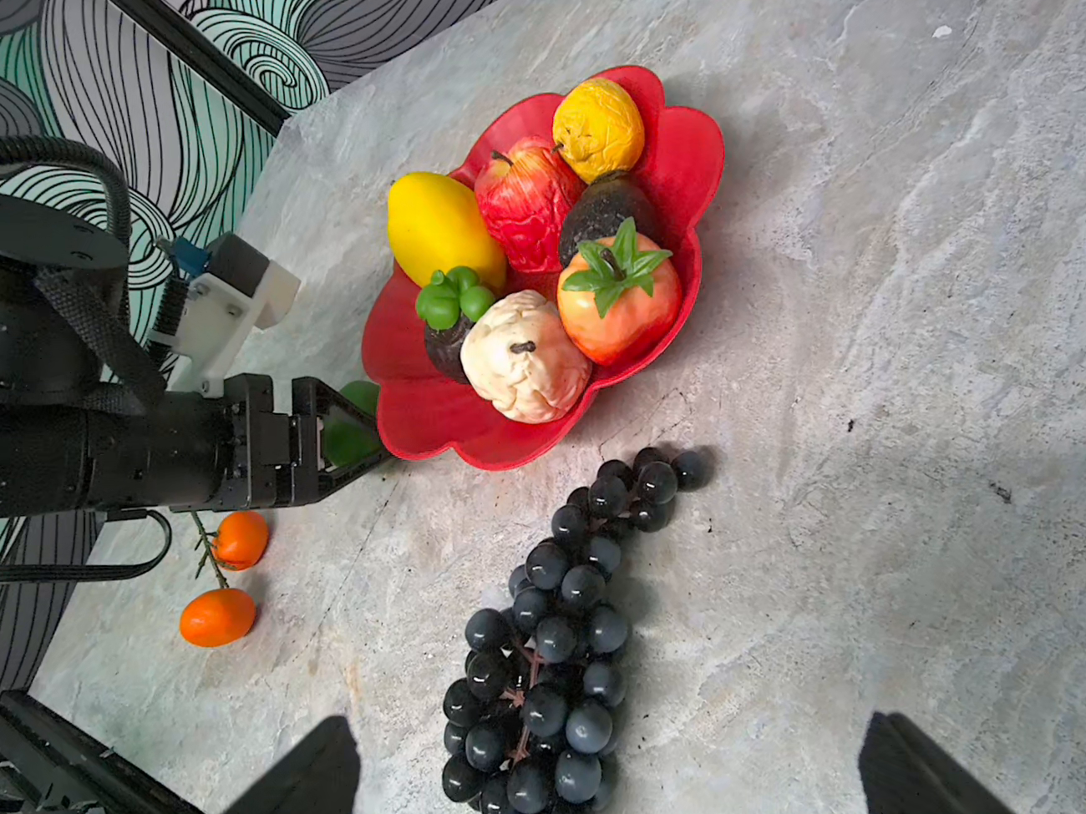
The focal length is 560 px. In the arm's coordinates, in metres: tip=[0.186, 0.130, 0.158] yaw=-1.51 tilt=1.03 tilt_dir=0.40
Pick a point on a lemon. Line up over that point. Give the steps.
Lemon: pixel (437, 225)
Spot straight below the gripper: (799, 737)
Error right in the picture ≈ -0.163 m
Error up in the picture ≈ 0.266 m
Picture right, in the arm's axes = (cos(yaw), sin(yaw)) = (cos(-1.51), sin(-1.51)) = (0.061, -0.998)
Picture up, in the arm's axes = (-sin(yaw), cos(yaw)) = (0.998, 0.061)
Move = error right × picture right + error up × picture up = -0.163 × (0.061, -0.998) + 0.266 × (0.998, 0.061) = (0.256, 0.179) m
New position = tip + move = (0.186, 0.130) + (0.256, 0.179) = (0.442, 0.309) m
Length of the move = √(0.256² + 0.179²) = 0.312 m
Lined up already (within 0.02 m)? 0.312 ≥ 0.02, so no
